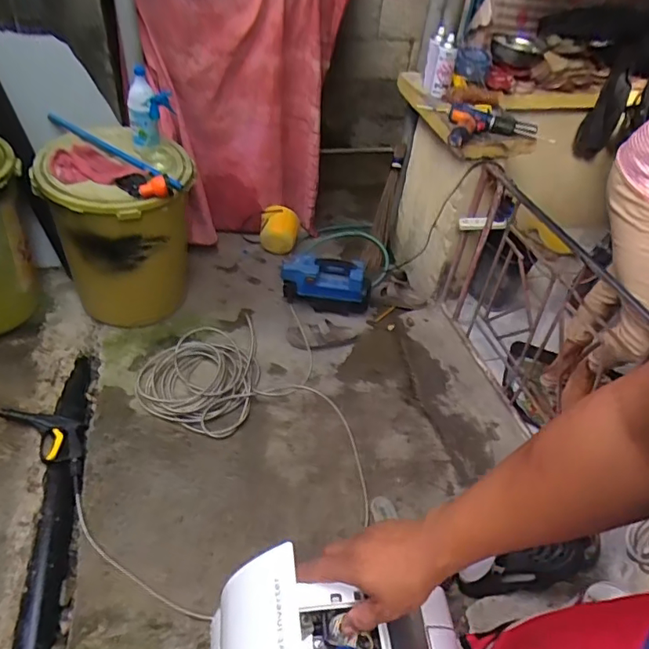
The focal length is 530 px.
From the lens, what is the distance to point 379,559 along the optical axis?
0.52 metres

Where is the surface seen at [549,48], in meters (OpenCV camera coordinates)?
(0.772, -0.947, 1.805)

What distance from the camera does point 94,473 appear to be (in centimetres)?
144.8

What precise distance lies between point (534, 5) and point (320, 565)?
207.5 cm

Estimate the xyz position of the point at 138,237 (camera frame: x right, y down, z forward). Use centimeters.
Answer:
(-54.3, -25.5, 153.1)

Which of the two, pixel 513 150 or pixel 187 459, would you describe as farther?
pixel 513 150

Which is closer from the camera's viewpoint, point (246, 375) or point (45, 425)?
point (45, 425)

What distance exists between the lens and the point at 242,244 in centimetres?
224.7

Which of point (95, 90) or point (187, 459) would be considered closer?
point (187, 459)

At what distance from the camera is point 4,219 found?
5.040ft

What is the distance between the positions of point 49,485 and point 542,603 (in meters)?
1.26

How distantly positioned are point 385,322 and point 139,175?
100.5cm

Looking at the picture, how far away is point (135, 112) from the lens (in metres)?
1.51

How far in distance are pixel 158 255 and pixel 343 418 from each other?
2.521ft

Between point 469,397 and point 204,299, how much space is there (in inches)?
39.64

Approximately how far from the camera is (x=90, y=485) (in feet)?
4.67

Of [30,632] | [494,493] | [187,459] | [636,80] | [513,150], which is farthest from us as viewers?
[636,80]

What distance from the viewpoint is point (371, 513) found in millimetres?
1425

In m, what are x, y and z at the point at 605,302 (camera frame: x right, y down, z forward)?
(0.809, -0.064, 1.512)

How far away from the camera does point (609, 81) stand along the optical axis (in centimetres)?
175.8

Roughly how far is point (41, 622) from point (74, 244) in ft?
3.25

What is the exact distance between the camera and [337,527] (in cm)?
137.1

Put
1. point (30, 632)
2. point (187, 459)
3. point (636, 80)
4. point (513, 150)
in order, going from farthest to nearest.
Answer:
1. point (636, 80)
2. point (513, 150)
3. point (187, 459)
4. point (30, 632)
